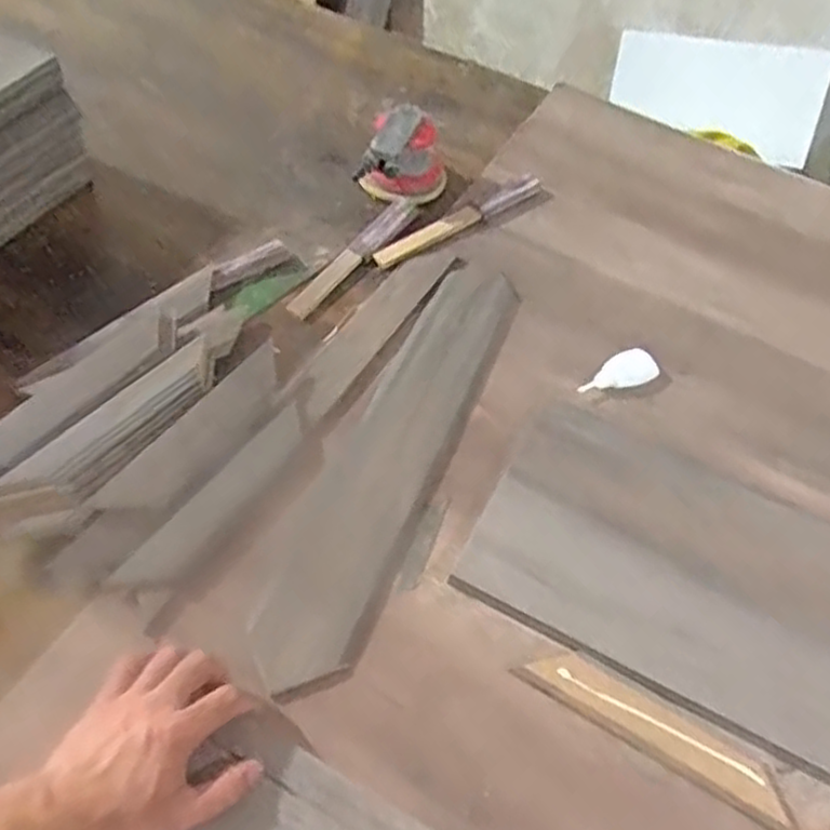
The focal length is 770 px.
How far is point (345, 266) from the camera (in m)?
0.878
